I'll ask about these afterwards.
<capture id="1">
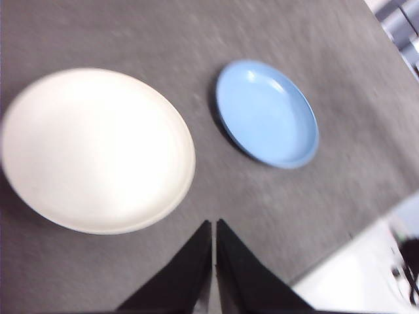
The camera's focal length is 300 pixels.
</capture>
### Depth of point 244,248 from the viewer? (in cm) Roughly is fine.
10 cm

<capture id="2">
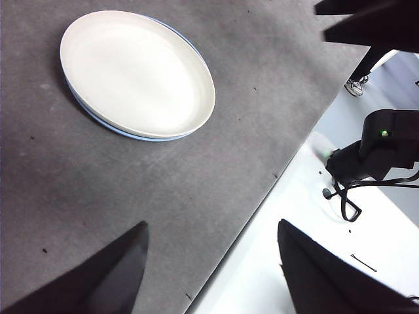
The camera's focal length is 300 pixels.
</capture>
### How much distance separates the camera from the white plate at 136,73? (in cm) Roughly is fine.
42 cm

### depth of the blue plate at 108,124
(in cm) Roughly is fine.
36 cm

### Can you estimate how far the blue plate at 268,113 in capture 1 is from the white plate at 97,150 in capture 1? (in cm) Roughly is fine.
29 cm

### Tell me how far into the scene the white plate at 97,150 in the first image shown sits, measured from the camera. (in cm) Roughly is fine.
34 cm

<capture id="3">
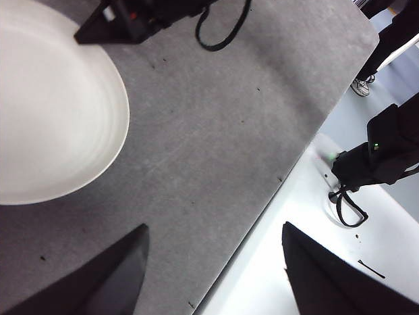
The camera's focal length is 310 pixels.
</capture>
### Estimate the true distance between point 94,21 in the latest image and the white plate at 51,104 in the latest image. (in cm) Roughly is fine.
9 cm

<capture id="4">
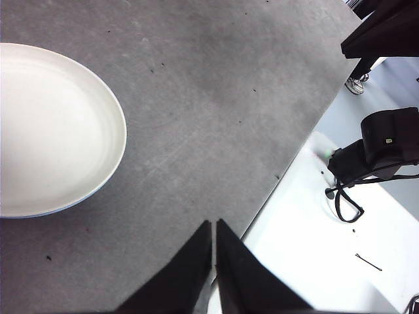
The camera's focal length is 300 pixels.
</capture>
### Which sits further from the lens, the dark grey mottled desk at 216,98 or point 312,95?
point 312,95

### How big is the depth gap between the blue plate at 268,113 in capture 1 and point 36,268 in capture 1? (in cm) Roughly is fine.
24 cm

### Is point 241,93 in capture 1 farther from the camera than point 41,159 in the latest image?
yes

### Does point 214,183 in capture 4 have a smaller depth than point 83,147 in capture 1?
no

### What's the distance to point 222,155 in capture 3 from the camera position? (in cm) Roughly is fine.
44 cm

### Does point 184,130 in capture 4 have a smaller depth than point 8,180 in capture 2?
no

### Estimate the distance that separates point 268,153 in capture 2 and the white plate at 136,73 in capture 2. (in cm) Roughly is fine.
24 cm

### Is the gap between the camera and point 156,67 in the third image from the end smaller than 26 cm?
no

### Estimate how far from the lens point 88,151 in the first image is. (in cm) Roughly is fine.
34 cm

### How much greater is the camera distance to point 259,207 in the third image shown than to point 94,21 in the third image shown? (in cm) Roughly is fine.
13 cm

